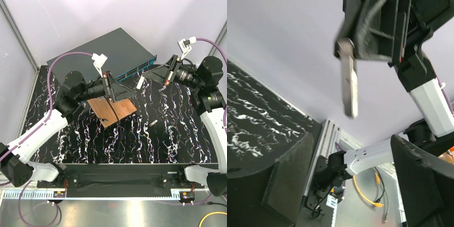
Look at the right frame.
Width-wise, the plug @ (x=349, y=80) comes in at 0.5 inches.
The length of the plug @ (x=349, y=80) is about 2.4 inches.
